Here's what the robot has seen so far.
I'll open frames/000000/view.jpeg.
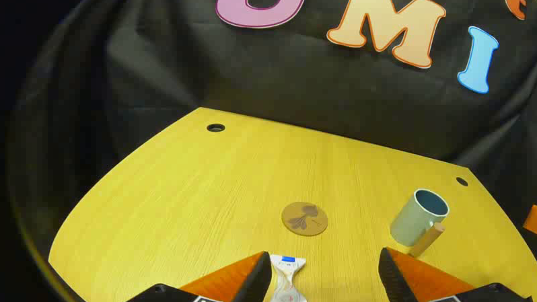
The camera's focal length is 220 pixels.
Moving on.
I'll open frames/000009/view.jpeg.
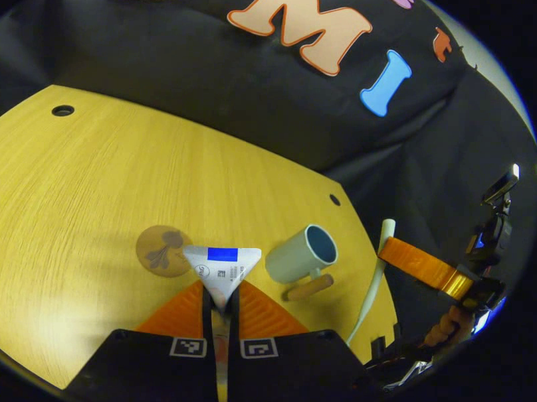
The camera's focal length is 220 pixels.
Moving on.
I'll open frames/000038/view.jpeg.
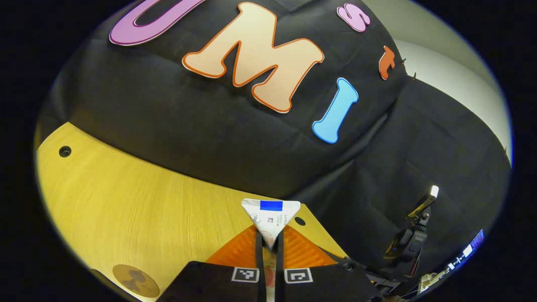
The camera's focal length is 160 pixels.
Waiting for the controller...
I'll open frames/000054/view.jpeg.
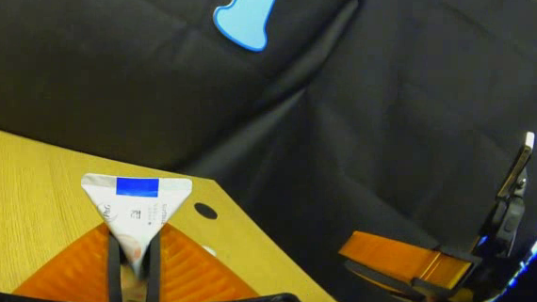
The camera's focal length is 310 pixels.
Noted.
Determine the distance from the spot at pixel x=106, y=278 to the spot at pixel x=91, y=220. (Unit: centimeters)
The distance separating the spot at pixel x=106, y=278 and the spot at pixel x=91, y=220 is roughly 31.8cm.
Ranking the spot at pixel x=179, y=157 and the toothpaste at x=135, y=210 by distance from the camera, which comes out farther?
When the spot at pixel x=179, y=157 and the toothpaste at x=135, y=210 are compared by camera distance, the farther is the spot at pixel x=179, y=157.
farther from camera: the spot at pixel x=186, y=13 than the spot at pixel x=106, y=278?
Yes.
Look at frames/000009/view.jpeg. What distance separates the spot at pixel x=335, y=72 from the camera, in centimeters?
The spot at pixel x=335, y=72 is at a depth of 47.8cm.
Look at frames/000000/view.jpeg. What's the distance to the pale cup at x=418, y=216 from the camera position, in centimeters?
Along the camera's viewing axis, the pale cup at x=418, y=216 is 26.2cm out.
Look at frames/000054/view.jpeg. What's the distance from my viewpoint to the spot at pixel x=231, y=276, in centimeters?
In camera coordinates, the spot at pixel x=231, y=276 has a depth of 10.3cm.
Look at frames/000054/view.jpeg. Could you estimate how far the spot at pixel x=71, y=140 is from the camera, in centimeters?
The range from the camera to the spot at pixel x=71, y=140 is 44.1cm.
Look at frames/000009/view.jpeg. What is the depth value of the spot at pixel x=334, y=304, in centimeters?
The spot at pixel x=334, y=304 is at a depth of 38.3cm.
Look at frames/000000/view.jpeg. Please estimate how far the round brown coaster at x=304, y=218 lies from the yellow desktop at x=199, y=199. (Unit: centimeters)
Measured point to point, the round brown coaster at x=304, y=218 and the yellow desktop at x=199, y=199 are 19.6cm apart.
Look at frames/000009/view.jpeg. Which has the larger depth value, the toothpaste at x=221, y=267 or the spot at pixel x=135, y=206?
Checking the toothpaste at x=221, y=267 against the spot at pixel x=135, y=206, the farther from the camera turns out to be the spot at pixel x=135, y=206.
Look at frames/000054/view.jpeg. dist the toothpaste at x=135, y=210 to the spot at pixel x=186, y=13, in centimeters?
Taking depth into account, the toothpaste at x=135, y=210 and the spot at pixel x=186, y=13 are 44.2cm apart.
